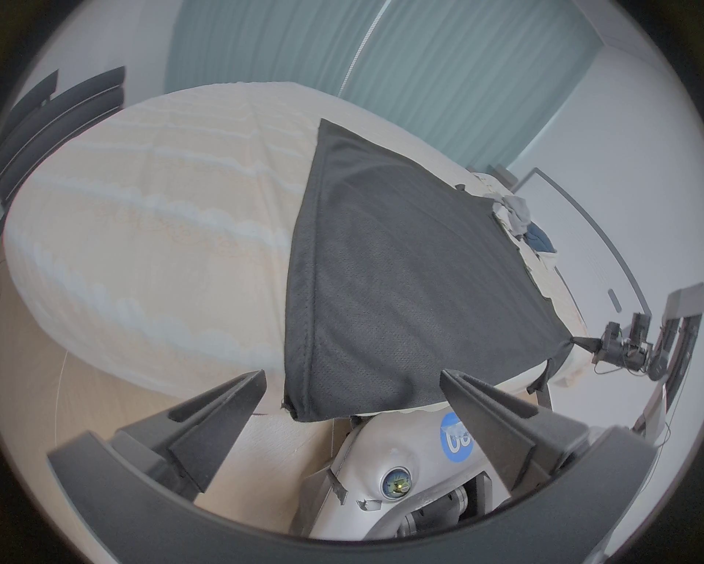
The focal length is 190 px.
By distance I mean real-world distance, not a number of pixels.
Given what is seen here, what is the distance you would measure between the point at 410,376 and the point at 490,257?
27.5 cm

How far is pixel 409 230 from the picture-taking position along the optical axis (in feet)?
0.64

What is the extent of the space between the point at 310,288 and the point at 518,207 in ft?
2.85

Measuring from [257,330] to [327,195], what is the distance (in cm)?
13.1

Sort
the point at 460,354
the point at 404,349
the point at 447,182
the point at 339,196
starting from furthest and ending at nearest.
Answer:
the point at 447,182 > the point at 339,196 > the point at 460,354 > the point at 404,349

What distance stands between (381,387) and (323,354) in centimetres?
4.4

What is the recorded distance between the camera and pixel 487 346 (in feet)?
0.54

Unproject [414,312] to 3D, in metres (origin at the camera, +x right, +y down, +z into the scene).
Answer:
(0.049, 0.024, 0.142)

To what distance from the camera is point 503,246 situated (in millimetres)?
370

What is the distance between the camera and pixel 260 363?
9.4cm

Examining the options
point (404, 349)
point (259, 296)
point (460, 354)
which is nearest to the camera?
point (259, 296)

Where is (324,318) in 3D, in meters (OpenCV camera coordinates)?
(-0.016, 0.022, 0.111)

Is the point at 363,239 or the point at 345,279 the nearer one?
the point at 345,279

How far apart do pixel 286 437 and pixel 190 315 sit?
1.540 feet

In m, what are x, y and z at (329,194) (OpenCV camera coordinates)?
(-0.021, -0.082, 0.169)

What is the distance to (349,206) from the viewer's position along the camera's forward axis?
0.560 ft

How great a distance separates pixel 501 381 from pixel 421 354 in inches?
4.55

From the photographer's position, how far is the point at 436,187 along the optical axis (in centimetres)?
35.8

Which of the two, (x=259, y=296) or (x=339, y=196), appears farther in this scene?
(x=339, y=196)

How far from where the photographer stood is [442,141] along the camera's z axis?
4.403 feet

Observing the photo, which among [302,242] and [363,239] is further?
[363,239]

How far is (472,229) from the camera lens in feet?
1.02

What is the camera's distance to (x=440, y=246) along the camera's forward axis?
0.697ft
